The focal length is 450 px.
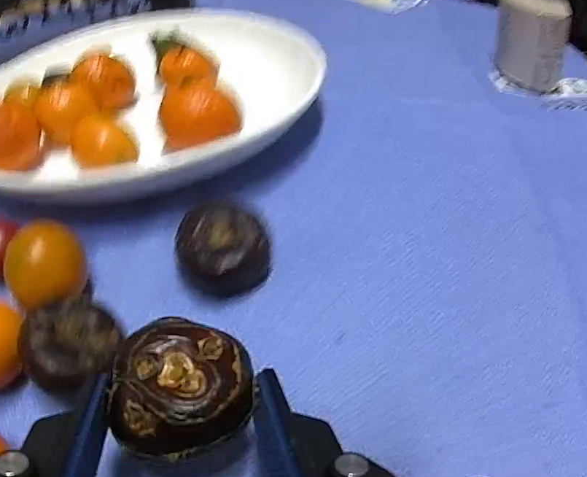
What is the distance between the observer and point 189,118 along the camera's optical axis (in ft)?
0.704

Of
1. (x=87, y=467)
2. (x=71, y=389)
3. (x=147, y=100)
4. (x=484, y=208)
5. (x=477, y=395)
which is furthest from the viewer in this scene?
(x=147, y=100)

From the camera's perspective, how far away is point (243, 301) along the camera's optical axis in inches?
7.07

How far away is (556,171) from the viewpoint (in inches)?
9.86

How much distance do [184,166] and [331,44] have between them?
25.2 cm

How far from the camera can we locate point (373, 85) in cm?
32.3

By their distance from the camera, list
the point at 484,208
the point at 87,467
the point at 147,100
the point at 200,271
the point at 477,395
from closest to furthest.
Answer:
the point at 87,467 < the point at 477,395 < the point at 200,271 < the point at 484,208 < the point at 147,100

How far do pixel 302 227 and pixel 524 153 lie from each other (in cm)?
16.7

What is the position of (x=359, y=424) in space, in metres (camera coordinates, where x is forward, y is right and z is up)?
(0.143, 0.025, -0.062)

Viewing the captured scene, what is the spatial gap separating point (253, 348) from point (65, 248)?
0.273ft

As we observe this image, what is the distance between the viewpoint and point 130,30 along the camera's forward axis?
1.150ft

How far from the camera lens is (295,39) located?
0.997 feet

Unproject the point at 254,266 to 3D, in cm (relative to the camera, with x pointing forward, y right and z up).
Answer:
(17.6, -1.5, -1.1)

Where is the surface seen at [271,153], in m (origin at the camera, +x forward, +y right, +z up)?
(0.255, -0.012, 0.049)

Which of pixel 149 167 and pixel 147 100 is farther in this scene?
pixel 147 100

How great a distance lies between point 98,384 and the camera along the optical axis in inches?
3.94

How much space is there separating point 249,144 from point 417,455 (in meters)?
0.150

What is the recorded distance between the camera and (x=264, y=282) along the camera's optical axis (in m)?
0.187

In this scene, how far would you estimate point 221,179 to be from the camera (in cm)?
23.6

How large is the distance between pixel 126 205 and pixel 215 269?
80 mm

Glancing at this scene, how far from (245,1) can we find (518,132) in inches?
14.07

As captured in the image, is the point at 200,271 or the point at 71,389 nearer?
the point at 71,389

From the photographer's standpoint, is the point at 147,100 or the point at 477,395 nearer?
the point at 477,395
